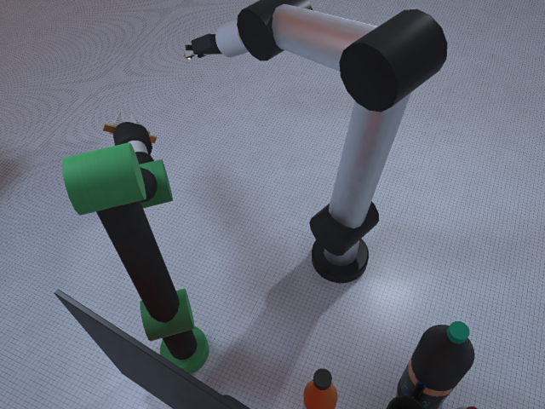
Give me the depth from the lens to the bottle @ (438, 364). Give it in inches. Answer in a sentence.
In this image, the depth of the bottle @ (438, 364) is roughly 30.5 inches.

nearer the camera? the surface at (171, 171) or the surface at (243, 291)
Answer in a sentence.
For the surface at (171, 171) versus the surface at (243, 291), closer to the camera is the surface at (243, 291).

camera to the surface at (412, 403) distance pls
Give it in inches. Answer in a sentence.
The surface at (412, 403) lies at roughly 34.9 inches from the camera.

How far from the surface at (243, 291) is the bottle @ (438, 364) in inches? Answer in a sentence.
Going straight from the bottle @ (438, 364) to the surface at (243, 291) covers 19.6 inches.

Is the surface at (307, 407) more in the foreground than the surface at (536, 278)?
Yes.

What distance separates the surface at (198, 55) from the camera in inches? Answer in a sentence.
In camera coordinates, the surface at (198, 55) has a depth of 45.2 inches.

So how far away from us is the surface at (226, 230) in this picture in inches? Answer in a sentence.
From where the picture was taken, the surface at (226, 230) is about 49.3 inches away.

